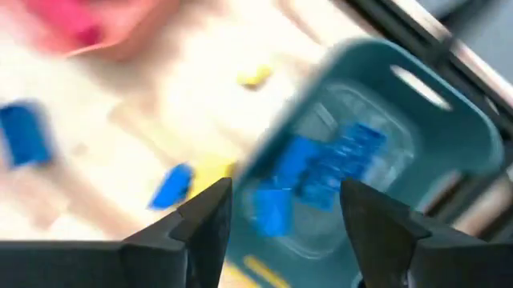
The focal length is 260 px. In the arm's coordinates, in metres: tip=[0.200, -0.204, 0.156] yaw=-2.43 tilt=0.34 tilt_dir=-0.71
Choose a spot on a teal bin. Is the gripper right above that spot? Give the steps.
Teal bin: pixel (374, 89)
Going straight down, the gripper lands at: (278, 162)
Error right in the picture ≈ 0.093 m
Error up in the picture ≈ 0.069 m
Picture right, in the arm's axes = (cos(yaw), sin(yaw)) = (cos(-2.43), sin(-2.43)) = (-0.757, -0.653)
Picture up, in the arm's axes = (-sin(yaw), cos(yaw)) = (0.653, -0.757)
Move = error right × picture right + error up × picture up = 0.093 × (-0.757, -0.653) + 0.069 × (0.653, -0.757) = (-0.025, -0.113) m
Goal = tip + move = (0.200, -0.204) + (-0.025, -0.113) = (0.175, -0.317) m
Distance to move = √((-0.025)² + (-0.113)²) = 0.116 m
Lined up (within 0.02 m)? 0.116 ≥ 0.02, so no
